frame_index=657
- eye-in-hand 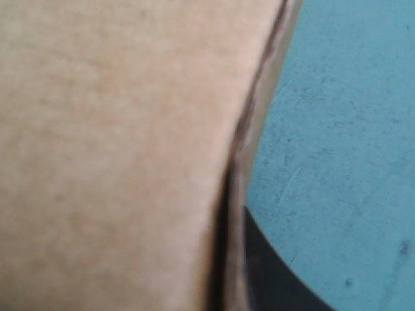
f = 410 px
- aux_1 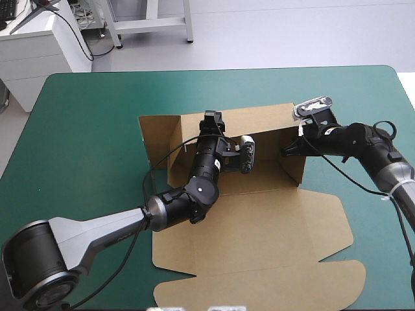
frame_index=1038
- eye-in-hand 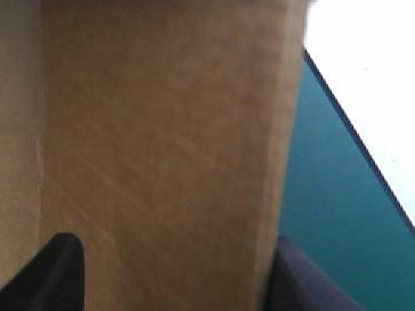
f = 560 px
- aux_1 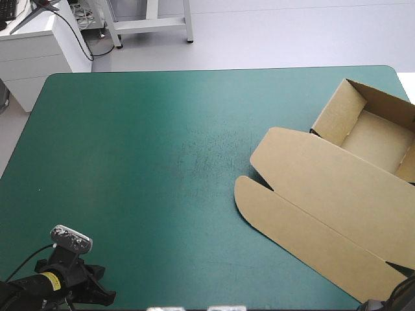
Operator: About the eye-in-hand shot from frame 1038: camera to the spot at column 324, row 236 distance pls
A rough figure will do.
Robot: 24 cm
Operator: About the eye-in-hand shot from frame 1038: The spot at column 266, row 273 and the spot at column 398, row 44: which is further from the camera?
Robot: the spot at column 398, row 44
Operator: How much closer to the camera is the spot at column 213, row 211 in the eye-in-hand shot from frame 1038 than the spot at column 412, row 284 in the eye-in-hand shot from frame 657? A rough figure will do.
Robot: 12 cm
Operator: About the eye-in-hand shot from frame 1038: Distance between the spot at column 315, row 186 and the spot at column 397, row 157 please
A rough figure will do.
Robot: 12 cm
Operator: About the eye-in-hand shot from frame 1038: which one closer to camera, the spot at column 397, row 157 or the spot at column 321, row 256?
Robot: the spot at column 321, row 256
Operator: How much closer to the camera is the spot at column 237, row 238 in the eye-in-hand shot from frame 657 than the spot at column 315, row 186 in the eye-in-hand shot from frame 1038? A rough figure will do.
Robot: 14 cm
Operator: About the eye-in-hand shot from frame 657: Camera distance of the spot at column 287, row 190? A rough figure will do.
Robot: 25 cm
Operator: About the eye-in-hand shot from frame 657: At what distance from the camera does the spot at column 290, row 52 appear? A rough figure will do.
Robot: 27 cm
